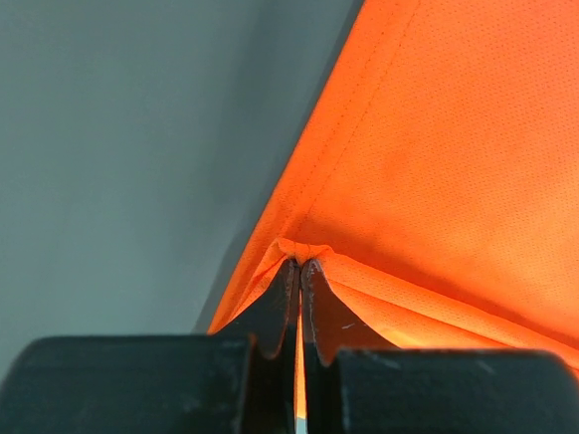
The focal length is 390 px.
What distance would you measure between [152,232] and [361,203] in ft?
0.294

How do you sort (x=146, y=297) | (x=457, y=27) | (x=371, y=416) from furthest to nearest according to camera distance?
(x=146, y=297) → (x=457, y=27) → (x=371, y=416)

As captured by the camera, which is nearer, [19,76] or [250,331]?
[250,331]

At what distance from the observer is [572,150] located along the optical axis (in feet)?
0.470

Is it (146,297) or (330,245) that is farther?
(146,297)

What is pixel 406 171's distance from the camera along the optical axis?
14.8 centimetres

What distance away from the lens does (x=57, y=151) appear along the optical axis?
15.5cm

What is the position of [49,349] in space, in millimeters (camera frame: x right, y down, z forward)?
(-21, 12, 35)

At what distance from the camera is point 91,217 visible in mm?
168

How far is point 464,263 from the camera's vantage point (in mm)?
165

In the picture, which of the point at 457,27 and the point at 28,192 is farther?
the point at 28,192

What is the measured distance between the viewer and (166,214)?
0.165 metres

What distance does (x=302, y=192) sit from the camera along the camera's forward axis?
0.152 meters

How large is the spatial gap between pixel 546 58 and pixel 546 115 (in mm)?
20

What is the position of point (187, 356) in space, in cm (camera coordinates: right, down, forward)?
(-0.9, 1.2, 3.4)

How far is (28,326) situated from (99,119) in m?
0.119

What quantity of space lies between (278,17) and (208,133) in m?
0.048

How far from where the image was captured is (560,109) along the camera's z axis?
13.8 centimetres

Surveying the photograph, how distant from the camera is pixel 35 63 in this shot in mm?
141

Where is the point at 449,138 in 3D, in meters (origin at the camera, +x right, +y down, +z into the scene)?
(0.059, -0.029, 0.143)

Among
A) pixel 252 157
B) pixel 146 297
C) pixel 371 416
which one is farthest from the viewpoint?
pixel 146 297

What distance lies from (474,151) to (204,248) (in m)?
0.117

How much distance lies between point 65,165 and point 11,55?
42 millimetres
